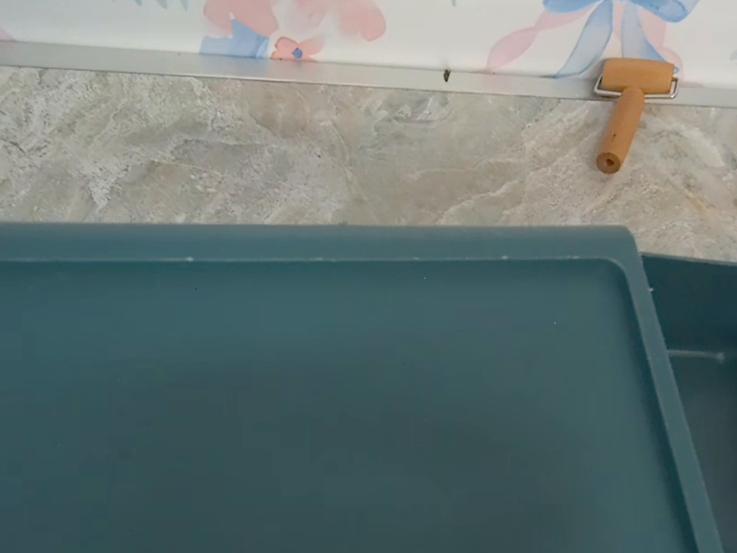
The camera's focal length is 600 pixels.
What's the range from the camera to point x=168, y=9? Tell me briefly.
That's 479 mm.
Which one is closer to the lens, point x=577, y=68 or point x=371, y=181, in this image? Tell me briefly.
Point x=371, y=181, by the look of it.
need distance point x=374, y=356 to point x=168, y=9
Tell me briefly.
I get 415 mm.
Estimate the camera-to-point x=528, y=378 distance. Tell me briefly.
It's about 142 mm away.
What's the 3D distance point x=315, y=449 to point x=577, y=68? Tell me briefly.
Around 494 mm.
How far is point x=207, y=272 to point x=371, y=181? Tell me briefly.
302 mm
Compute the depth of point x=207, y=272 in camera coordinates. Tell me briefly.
I'd estimate 150 mm.
